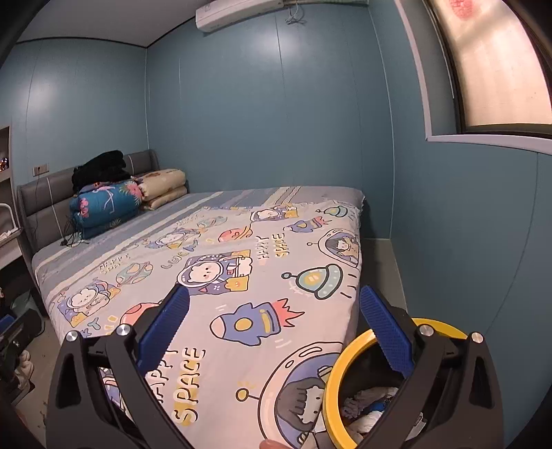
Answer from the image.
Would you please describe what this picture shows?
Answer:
A wide-angle view shows a bedroom with blue walls, a bed with a cartoon-patterned cover, a yellow-rimmed container at the lower right, and black gripper jaws with blue pads in the foreground.
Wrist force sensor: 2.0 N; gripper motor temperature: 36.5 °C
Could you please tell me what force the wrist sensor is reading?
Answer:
The wrist force sensor is reading 2.0 N.
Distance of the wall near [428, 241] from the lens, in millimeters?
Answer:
750 mm
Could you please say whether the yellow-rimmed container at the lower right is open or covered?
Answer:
Open at the top
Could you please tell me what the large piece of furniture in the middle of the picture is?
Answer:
It is a bed with a cartoon space-themed cover.
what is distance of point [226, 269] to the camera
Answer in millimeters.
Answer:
678 mm
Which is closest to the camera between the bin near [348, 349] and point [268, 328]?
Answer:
the bin near [348, 349]
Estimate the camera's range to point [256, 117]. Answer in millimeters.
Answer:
1729 mm
